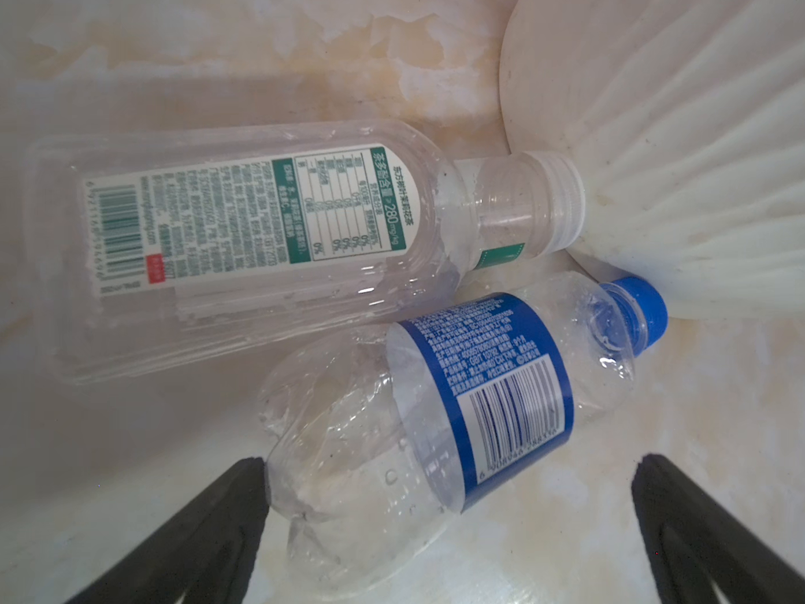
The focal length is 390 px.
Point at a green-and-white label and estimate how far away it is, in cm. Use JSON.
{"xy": [201, 222], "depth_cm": 9.2}
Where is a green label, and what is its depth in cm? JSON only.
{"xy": [282, 167], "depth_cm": 10.1}
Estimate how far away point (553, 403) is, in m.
0.12
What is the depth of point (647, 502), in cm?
9.1
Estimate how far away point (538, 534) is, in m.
0.16
